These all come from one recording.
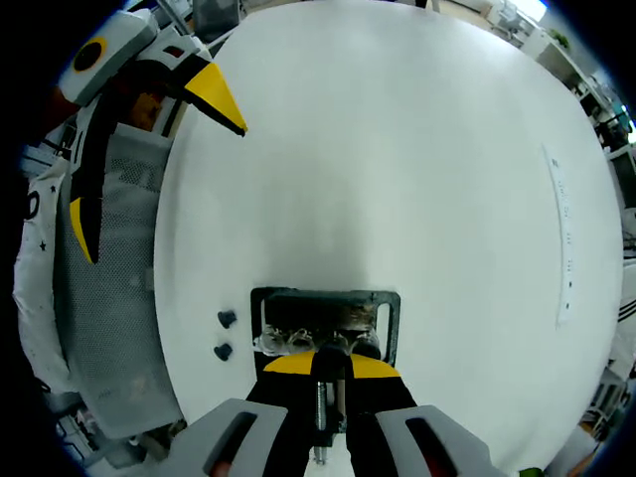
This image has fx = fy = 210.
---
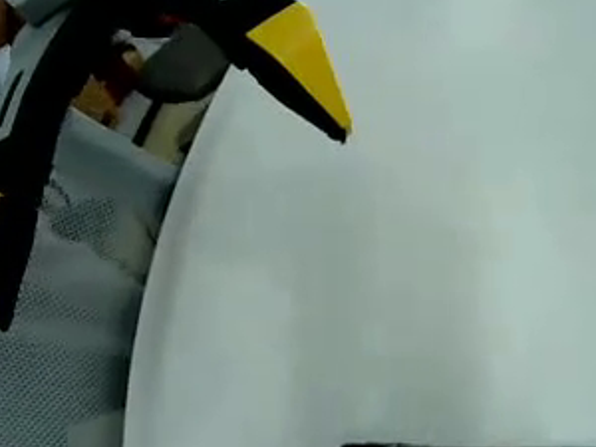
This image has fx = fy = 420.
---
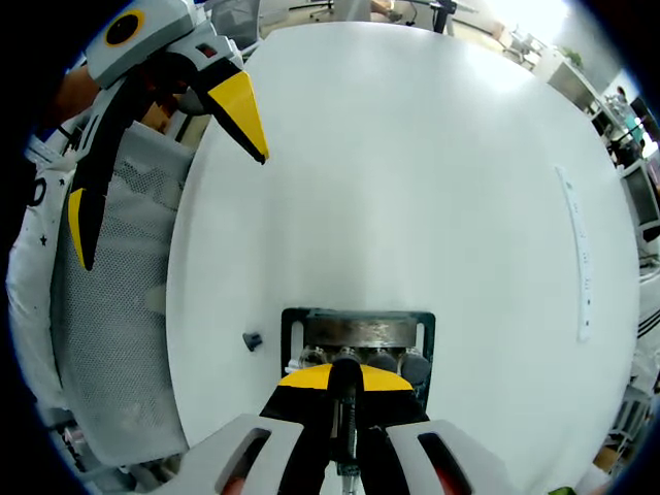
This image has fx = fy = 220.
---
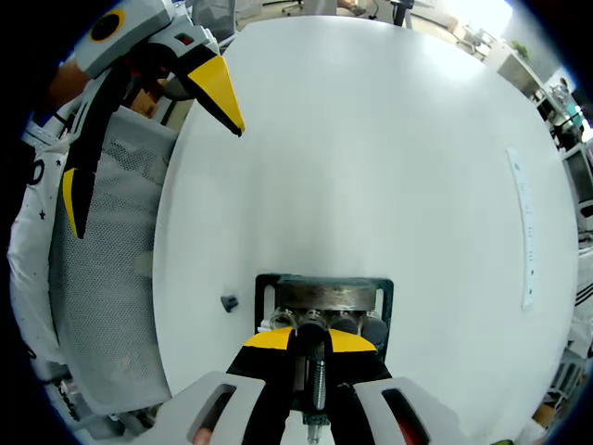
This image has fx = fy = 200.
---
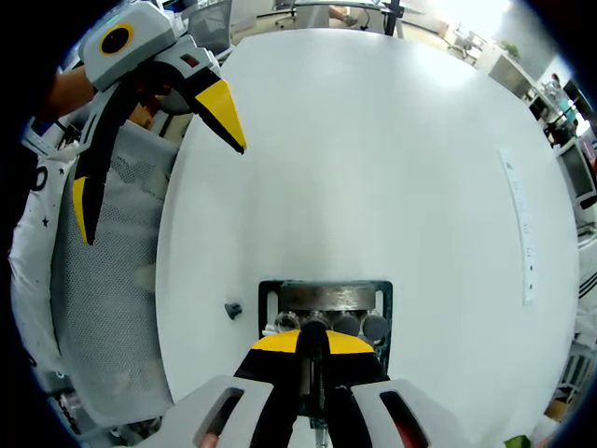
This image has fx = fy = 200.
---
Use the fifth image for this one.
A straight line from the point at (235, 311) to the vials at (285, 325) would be 0.072m long.
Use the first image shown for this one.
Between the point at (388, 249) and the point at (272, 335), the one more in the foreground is the point at (272, 335).
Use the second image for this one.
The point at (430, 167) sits 0.262m from the camera.
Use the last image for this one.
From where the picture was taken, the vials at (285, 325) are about 0.144m away.
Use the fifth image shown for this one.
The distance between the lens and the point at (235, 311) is 0.186m.
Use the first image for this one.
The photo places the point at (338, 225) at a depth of 0.191m.
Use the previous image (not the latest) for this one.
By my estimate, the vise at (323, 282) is 0.154m from the camera.
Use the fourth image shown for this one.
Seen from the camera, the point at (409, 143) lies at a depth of 0.206m.
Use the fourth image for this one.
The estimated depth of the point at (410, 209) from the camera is 0.195m.
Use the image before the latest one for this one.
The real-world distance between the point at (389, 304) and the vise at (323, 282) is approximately 0.080m.
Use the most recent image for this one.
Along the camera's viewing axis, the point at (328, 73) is 0.267m out.
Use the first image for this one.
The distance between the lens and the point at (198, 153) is 0.208m.
